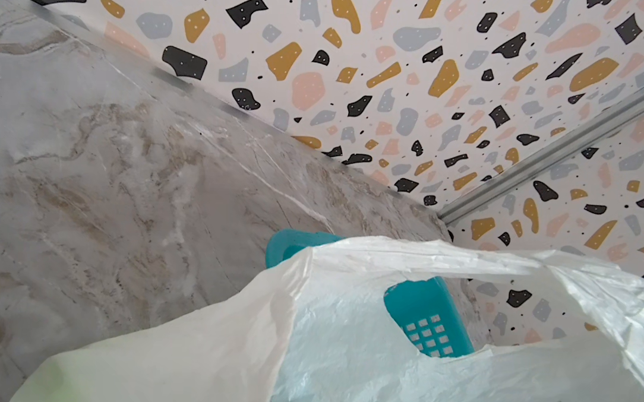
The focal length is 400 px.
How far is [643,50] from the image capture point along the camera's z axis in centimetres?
69.0

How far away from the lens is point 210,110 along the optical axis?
0.484m

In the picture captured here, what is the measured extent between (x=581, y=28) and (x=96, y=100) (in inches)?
25.20

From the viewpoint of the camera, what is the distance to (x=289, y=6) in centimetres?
48.0

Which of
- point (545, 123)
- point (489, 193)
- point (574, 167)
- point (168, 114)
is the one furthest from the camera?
point (489, 193)

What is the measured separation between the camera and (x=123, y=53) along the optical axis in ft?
1.383

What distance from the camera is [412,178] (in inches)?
32.47

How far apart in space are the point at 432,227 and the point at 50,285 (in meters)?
0.705

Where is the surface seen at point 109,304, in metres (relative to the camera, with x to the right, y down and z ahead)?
(-0.160, 0.072, 0.274)

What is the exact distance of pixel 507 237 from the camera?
2.878 feet

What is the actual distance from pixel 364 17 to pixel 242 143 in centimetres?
21.1

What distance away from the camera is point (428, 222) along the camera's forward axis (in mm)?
833

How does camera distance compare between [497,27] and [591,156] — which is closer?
[497,27]

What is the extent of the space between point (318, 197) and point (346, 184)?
0.316 ft

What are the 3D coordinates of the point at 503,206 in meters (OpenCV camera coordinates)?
(0.363, 0.015, 0.895)

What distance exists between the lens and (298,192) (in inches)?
21.30

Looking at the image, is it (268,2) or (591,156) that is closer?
(268,2)

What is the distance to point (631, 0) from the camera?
23.95 inches

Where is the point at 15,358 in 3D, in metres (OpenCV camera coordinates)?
(-0.188, 0.090, 0.214)

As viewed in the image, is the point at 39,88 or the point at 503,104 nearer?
the point at 39,88

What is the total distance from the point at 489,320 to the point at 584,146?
349 mm

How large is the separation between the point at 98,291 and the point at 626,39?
764mm

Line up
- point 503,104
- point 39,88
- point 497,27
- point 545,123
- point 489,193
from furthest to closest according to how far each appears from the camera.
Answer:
point 489,193 → point 545,123 → point 503,104 → point 497,27 → point 39,88
